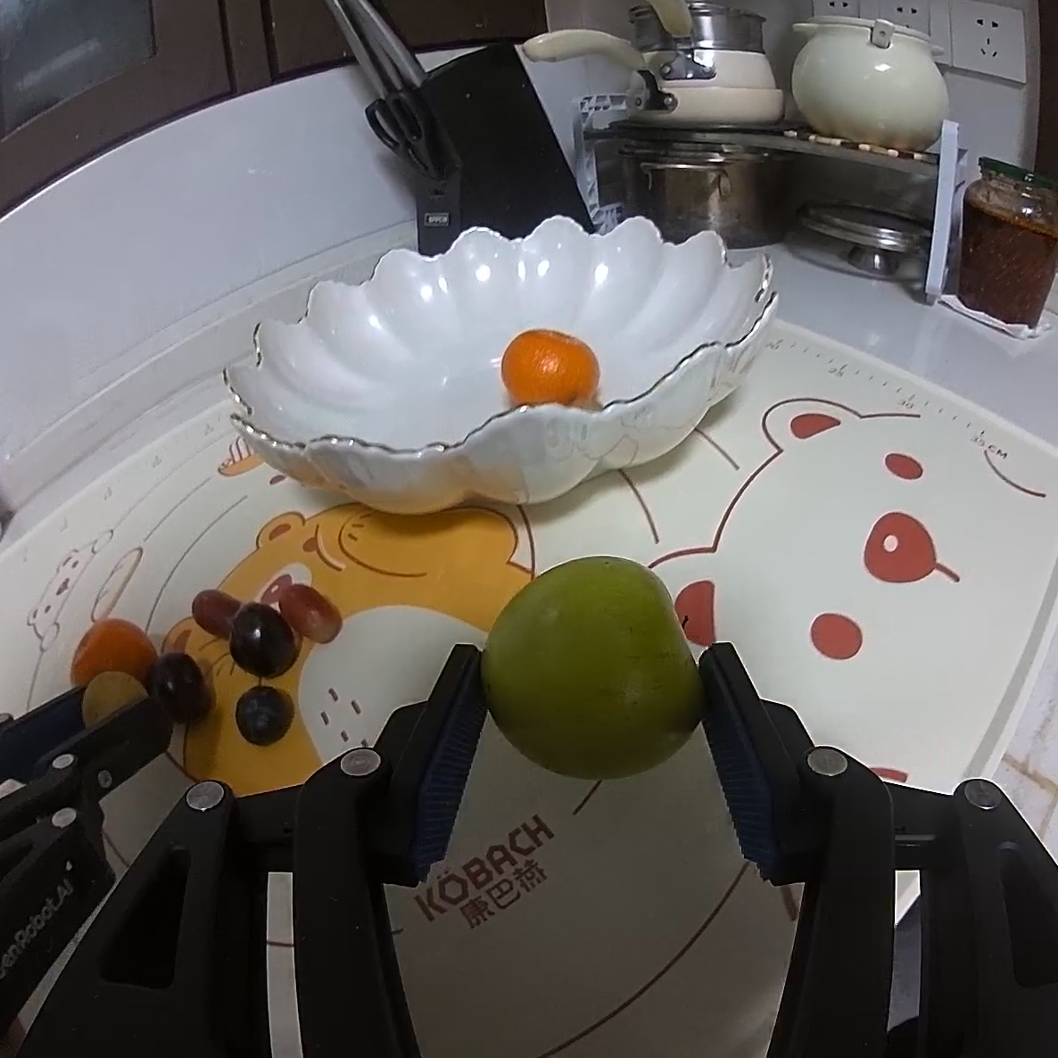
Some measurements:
need width of the green fruit
Tell me briefly. Answer: The width of the green fruit is 4.1 cm.
Estimate the camera's range to the cutting board. Answer in a sentence. Answer: The distance from the camera to the cutting board is 20.4 cm.
Which is nearer to us in this shot, the green fruit or the black knife block? Answer in a sentence. Answer: Between the green fruit and the black knife block, the one more in the foreground is the green fruit.
